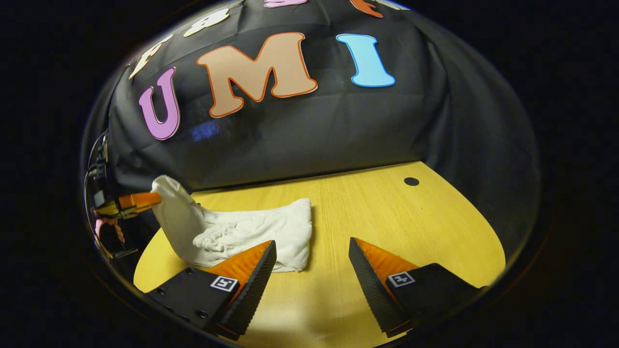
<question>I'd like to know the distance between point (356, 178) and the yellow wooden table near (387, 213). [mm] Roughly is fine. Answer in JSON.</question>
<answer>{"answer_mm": 209}</answer>
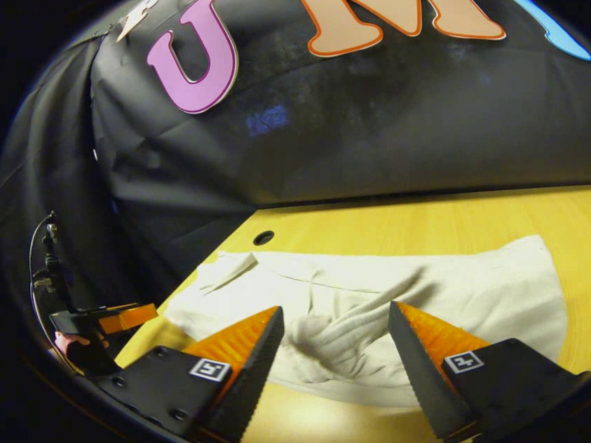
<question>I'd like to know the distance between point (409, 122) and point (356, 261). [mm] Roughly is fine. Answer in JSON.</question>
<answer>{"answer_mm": 279}</answer>
